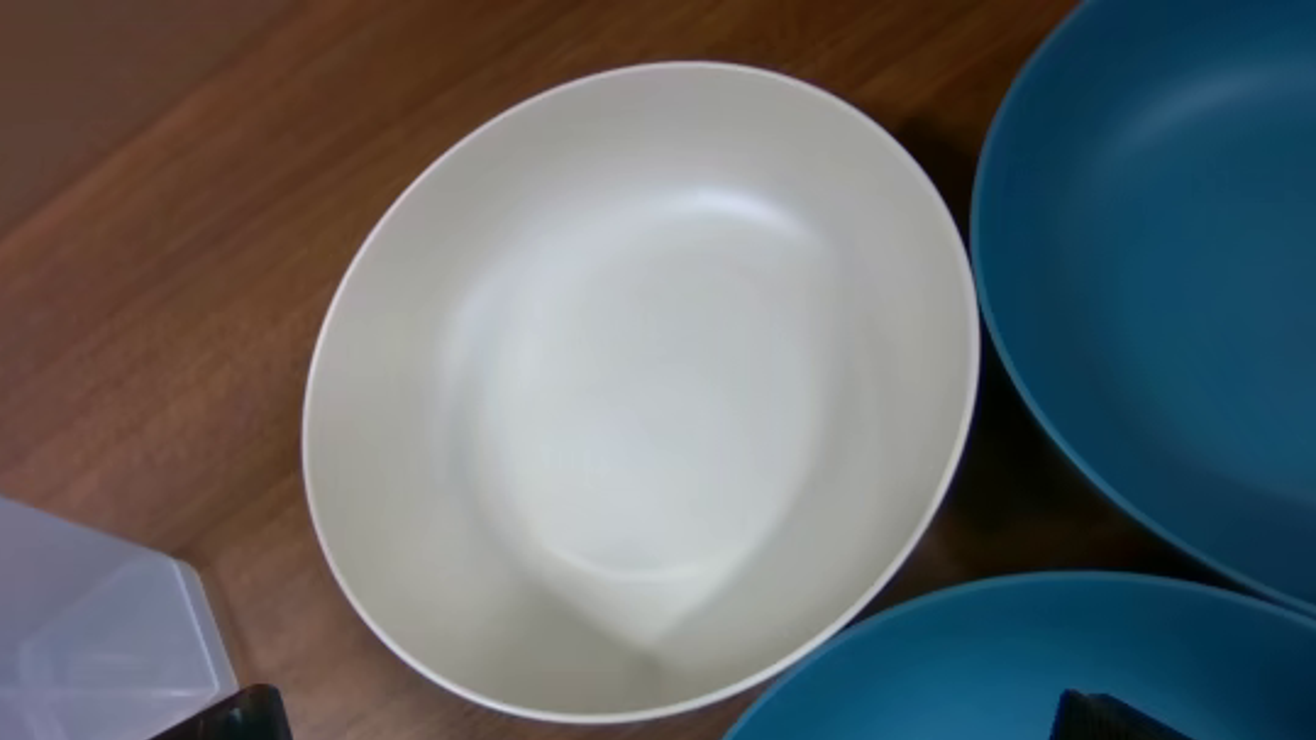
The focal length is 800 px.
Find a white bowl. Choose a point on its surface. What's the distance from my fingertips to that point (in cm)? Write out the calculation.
Where the fingertips would meet: pixel (689, 727), depth ~ 9.5 cm
White bowl: pixel (645, 357), depth ~ 27.7 cm
Ahead = object depth - fingertip depth = 27.7 - 9.5 = 18.2 cm
Right of the fingertips ~ -1.6 cm
Down from the fingertips ~ -6.2 cm
Total distance = sqrt(ahead**2 + right**2 + down**2) = sqrt(18.2**2 + (-1.6)**2 + (-6.2)**2) = 19.3 cm
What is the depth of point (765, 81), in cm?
25.2
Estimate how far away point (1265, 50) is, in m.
0.243
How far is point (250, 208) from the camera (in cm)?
36.0
